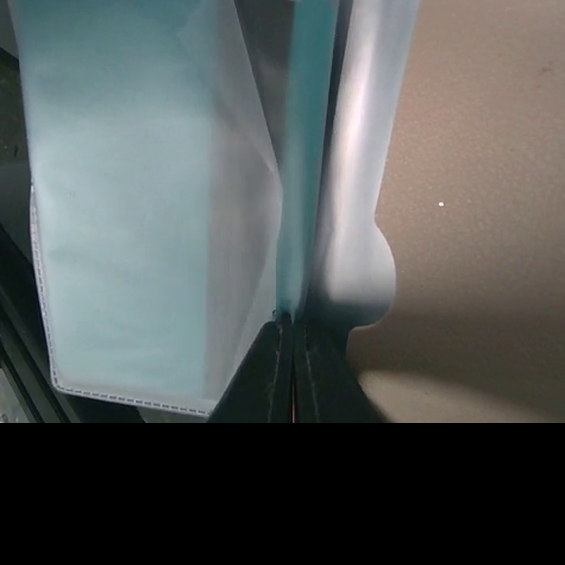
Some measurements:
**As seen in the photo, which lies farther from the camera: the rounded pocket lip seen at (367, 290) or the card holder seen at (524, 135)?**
rounded pocket lip

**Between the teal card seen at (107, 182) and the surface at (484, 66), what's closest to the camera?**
surface at (484, 66)

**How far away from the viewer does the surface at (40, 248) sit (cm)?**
9.9

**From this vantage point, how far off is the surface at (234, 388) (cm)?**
6.6

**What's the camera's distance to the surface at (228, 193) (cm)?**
8.5

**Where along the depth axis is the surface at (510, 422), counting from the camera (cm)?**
6.8

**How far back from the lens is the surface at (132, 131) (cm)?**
8.4

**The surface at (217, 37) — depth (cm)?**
7.6

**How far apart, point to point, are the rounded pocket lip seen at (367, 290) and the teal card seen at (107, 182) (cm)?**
5.3

